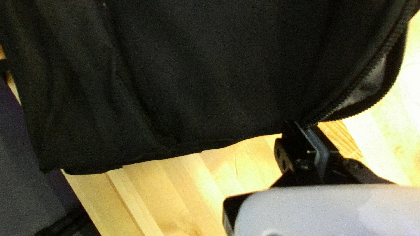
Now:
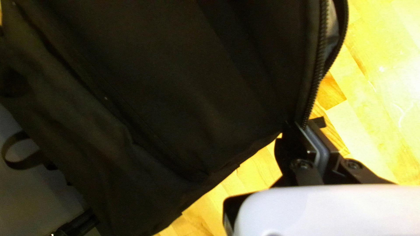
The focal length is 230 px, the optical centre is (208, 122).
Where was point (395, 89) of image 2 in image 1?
[416, 87]
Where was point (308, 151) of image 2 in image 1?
on the gripper
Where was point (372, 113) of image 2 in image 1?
[389, 113]
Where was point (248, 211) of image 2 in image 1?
on the gripper
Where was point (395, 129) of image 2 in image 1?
[414, 132]
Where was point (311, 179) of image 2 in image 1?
on the gripper
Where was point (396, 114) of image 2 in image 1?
[415, 114]
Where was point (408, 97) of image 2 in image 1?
out of view
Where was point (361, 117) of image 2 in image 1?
[376, 116]
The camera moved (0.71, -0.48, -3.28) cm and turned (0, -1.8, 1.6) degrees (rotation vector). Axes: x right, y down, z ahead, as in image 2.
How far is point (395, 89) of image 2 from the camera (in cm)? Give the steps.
Same point in image 1: (416, 87)
Lens distortion: small
Without the rotation = (416, 87) rotated by (0, 1.8, -1.6) degrees = (428, 80)
Disparity in x = 428 - 395 = 33 px
Pixels from centre = 428 - 208 = 220 px
Depth = (focal length * move right - pixels from centre * move ahead) / disparity = (230 * 0.71 - 220 * (-3.28)) / 33 = (163.3 - (-721.6)) / 33 = 884.9 / 33 = 26.8 cm
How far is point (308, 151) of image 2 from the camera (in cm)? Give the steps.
Same point in image 1: it moves with the camera, so can't triangulate
Depth by eye ~ 12.0 cm
